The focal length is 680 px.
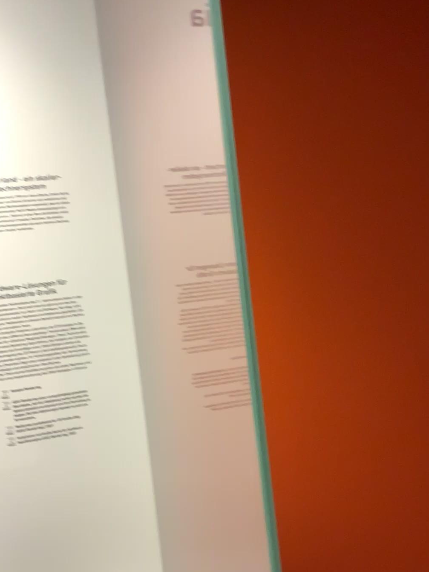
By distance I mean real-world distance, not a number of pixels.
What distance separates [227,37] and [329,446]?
70 centimetres

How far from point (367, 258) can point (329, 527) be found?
0.47m

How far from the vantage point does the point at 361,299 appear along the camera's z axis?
1181 mm

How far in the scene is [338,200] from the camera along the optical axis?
46.0 inches

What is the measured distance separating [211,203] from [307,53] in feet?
1.86

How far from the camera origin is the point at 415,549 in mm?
1211

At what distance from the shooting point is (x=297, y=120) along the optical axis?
3.76ft

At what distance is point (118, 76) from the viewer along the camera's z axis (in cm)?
78

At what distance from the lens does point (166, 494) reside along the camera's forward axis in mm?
791

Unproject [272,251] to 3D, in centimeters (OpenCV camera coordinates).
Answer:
(10, -6, 113)

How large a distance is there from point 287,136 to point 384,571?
0.78m

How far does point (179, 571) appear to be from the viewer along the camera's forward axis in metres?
0.82

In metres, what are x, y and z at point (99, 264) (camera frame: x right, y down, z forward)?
(-0.12, -0.02, 0.73)

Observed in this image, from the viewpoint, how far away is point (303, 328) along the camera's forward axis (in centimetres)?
115

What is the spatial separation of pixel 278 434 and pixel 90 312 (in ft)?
1.77

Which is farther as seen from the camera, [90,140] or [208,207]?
[90,140]

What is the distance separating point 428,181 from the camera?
4.03 ft

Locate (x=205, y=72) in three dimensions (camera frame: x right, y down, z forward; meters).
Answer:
(-0.01, -0.21, 0.68)

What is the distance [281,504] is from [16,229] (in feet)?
2.35
